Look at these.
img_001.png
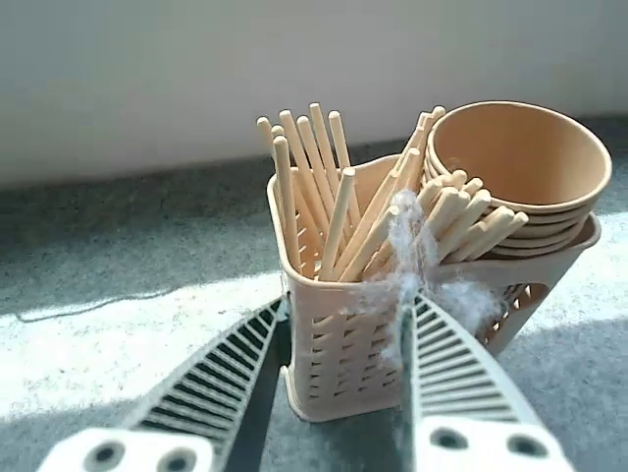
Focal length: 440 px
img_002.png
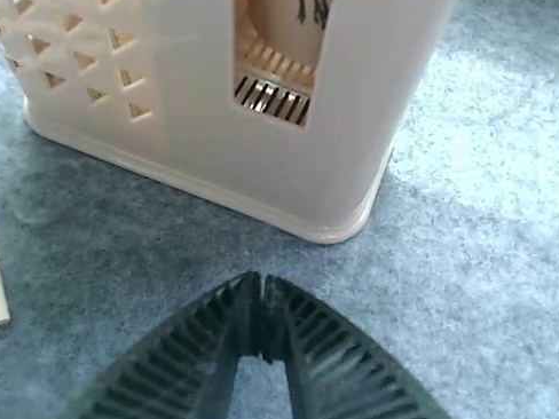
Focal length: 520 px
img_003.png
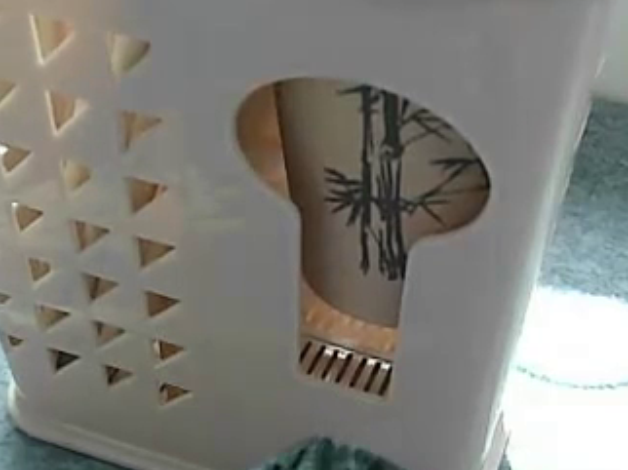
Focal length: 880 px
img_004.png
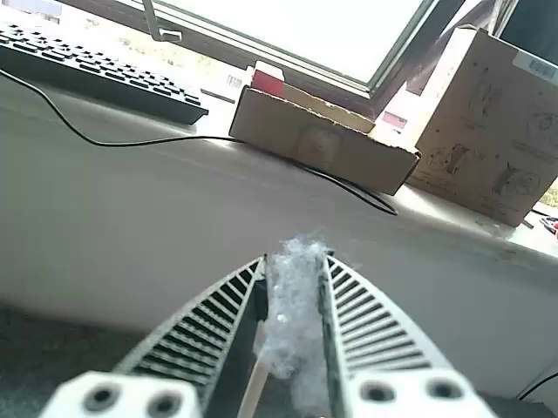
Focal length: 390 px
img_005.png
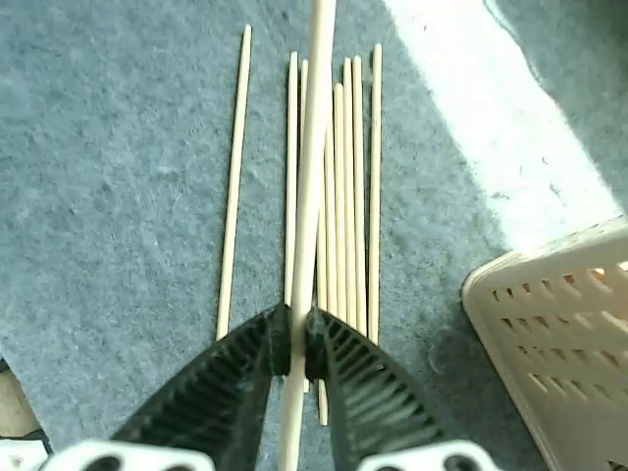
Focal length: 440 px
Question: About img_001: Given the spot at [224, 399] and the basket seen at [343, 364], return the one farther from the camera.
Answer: the basket seen at [343, 364]

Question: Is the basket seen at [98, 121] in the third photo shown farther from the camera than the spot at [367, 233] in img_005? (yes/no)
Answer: no

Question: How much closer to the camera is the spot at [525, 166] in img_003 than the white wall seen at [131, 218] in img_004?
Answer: 254 mm

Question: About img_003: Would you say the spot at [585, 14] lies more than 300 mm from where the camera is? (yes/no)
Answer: no

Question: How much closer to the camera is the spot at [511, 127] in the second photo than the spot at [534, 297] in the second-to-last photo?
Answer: 304 mm

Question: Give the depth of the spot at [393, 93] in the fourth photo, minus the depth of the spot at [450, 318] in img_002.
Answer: 543 mm

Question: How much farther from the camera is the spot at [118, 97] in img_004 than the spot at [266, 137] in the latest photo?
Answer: 67 mm

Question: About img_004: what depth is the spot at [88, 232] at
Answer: ~408 mm

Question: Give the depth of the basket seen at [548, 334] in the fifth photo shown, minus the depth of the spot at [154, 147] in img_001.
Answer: -250 mm

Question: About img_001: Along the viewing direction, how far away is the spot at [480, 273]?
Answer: ~193 mm

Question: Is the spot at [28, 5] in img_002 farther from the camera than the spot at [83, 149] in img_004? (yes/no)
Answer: no

